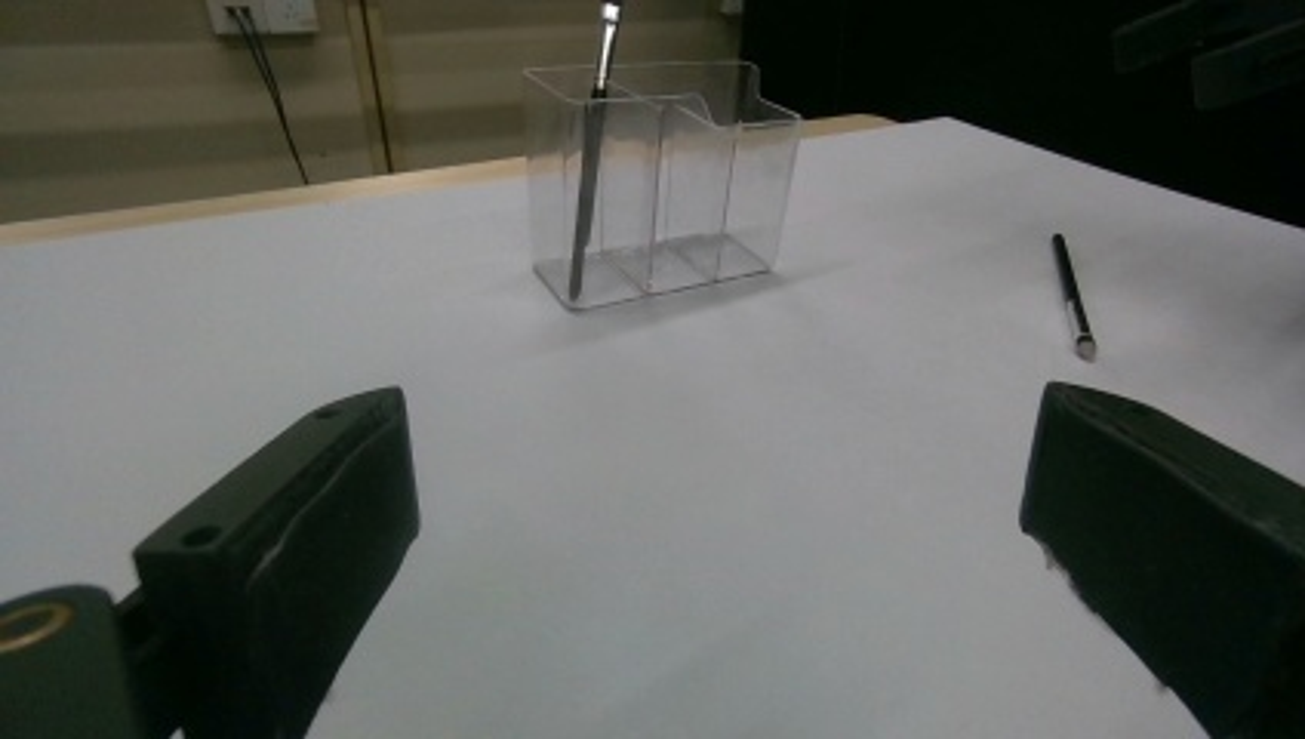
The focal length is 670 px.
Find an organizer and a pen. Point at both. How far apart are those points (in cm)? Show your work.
Organizer: pixel (694, 149), depth ≈ 30.6 cm
Pen: pixel (1084, 346), depth ≈ 32.4 cm
Gap in the image plane ≈ 21.2 cm
Depth gap = 32.4 − 30.6 = 1.8 cm
Distance = √(gap in the image plane² + depth gap²) = √(21.2² + 1.8²) = 21.3 cm
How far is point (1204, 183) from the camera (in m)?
0.905
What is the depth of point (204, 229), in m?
0.376
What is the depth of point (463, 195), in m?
0.439
